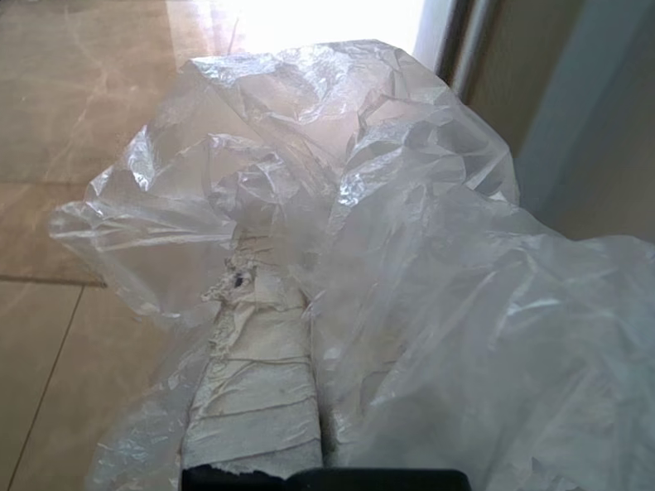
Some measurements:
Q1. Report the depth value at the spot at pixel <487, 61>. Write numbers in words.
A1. five hundred eighty-six millimetres

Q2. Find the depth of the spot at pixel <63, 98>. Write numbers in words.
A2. one thousand two hundred fifty-one millimetres

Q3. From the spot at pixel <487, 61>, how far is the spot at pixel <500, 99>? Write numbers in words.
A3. fifty-one millimetres

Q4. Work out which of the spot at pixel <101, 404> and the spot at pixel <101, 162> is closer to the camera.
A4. the spot at pixel <101, 404>

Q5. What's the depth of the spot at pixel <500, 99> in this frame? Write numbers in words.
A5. six hundred nineteen millimetres

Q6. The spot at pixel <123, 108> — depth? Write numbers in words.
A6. one thousand two hundred forty millimetres

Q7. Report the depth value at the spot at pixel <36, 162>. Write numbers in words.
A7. one thousand ninety-nine millimetres

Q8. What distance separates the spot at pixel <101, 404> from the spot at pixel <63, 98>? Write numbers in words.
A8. eight hundred thirty-five millimetres

